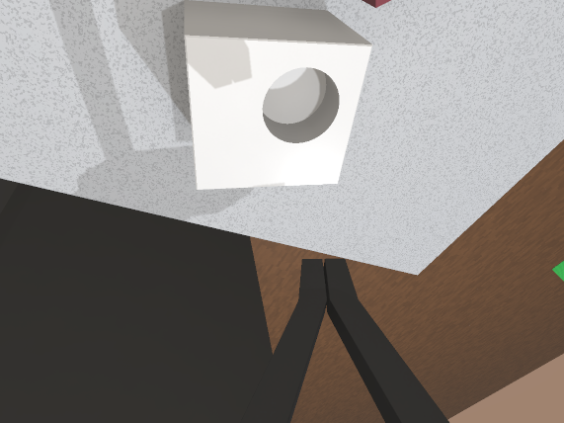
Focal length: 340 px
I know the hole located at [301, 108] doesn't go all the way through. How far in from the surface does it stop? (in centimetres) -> 1.8
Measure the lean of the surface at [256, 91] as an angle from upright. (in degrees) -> 90
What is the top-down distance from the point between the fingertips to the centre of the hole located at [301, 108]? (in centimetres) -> 3.5
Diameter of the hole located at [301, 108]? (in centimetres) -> 3.2
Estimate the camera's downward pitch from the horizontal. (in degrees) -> 47
